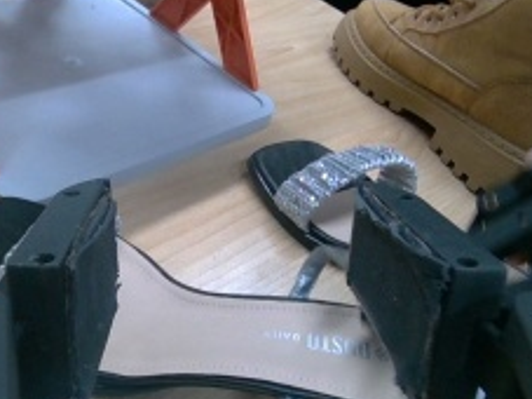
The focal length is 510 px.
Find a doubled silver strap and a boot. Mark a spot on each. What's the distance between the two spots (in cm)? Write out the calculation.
Doubled silver strap: pixel (340, 167), depth ≈ 32.1 cm
Boot: pixel (465, 62), depth ≈ 40.0 cm
Difference in the image plane ≈ 15.2 cm
Depth difference = 40.0 - 32.1 = 7.9 cm
Distance = √(difference in the image plane² + depth difference²) = √(15.2² + 7.9²) = 17.1 cm
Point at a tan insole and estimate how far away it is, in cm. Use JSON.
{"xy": [186, 332], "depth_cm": 24.1}
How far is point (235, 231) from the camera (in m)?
0.327
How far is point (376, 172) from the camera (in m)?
0.398
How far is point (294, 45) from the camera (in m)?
0.543
